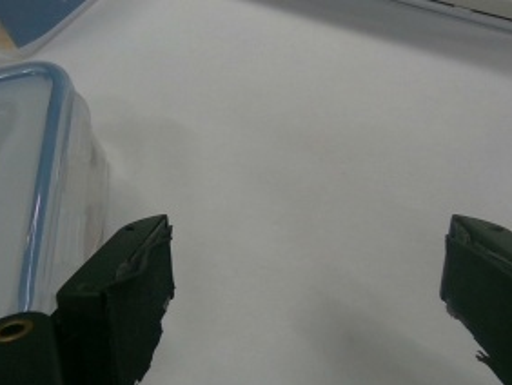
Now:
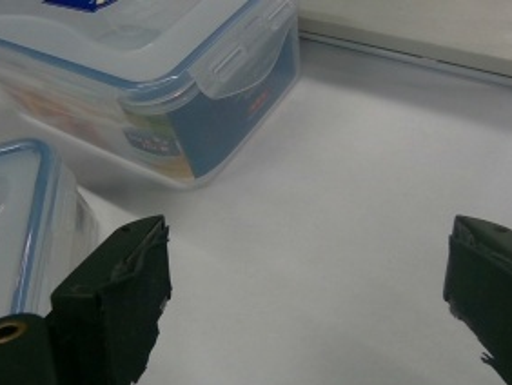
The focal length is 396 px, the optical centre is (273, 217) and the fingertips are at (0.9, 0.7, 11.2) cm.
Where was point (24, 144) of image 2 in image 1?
[33, 69]
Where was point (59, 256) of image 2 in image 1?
[75, 186]
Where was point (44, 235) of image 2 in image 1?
[59, 164]
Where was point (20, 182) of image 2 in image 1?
[31, 109]
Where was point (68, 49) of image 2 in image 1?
out of view
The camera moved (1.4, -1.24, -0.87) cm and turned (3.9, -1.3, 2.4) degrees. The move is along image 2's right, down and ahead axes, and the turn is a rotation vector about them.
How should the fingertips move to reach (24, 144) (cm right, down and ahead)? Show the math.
Same point in image 1: (33, 69)
Lens distortion: small
Without the rotation = (33, 69) rotated by (-3.9, 1.3, -2.4) degrees = (45, 110)
Disparity in y = 110 - 144 = -34 px
Pixels from centre = 110 - 217 = -107 px
Depth = (focal length · move down - pixels from centre · move ahead) / disparity = (396 · (-1.24) - (-107) · (-0.87)) / (-34) = (-491.04 - 93.09) / (-34) = -584.13 / (-34) = 17.2 cm
Right of the camera = (x - centre x) · depth / focal length = (24 - 273) · 17.2 / 396 = -10.8 cm
Down from the camera = (y - centre y) · depth / focal length = (144 - 217) · 17.2 / 396 = -3.2 cm
Offset = (right, down, depth) - fingertips = (-10.8, -3.2, 17.2) - (0.9, 0.7, 11.2) = (-11.7, -3.9, 6.0) cm
Would the fingertips close on that exact spot? no
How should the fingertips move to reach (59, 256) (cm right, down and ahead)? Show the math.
Same point in image 1: (75, 186)
Lens distortion: small
Without the rotation = (75, 186) rotated by (-3.9, 1.3, -2.4) degrees = (86, 221)
Disparity in y = 221 - 256 = -35 px
Pixels from centre = 221 - 217 = 4 px
Depth = (focal length · move down - pixels from centre · move ahead) / disparity = (396 · (-1.24) - 4 · (-0.87)) / (-35) = (-491.04 - (-3.48)) / (-35) = -487.56 / (-35) = 13.9 cm
Right of the camera = (x - centre x) · depth / focal length = (59 - 273) · 13.9 / 396 = -7.5 cm
Down from the camera = (y - centre y) · depth / focal length = (256 - 217) · 13.9 / 396 = 1.4 cm
Offset = (right, down, depth) - fingertips = (-7.5, 1.4, 13.9) - (0.9, 0.7, 11.2) = (-8.4, 0.7, 2.7) cm
Would the fingertips close on that exact spot? no
